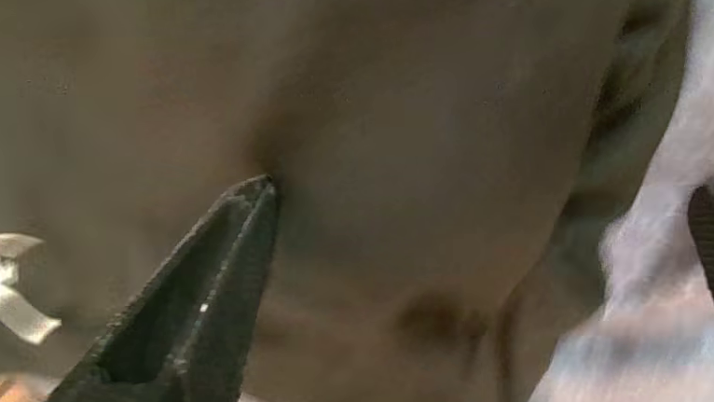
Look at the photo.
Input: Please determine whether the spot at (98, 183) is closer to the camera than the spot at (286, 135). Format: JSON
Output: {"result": false}
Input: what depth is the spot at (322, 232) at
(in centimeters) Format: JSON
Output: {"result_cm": 13.1}
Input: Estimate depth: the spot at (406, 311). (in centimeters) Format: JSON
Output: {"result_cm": 13.8}
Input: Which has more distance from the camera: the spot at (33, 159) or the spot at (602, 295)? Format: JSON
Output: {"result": "spot at (33, 159)"}
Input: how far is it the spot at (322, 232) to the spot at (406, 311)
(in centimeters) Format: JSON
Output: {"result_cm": 2.7}
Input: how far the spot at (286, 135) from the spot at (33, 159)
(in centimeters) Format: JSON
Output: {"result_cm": 7.9}
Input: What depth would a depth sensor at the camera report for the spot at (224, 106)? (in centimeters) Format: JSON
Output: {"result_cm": 12.5}
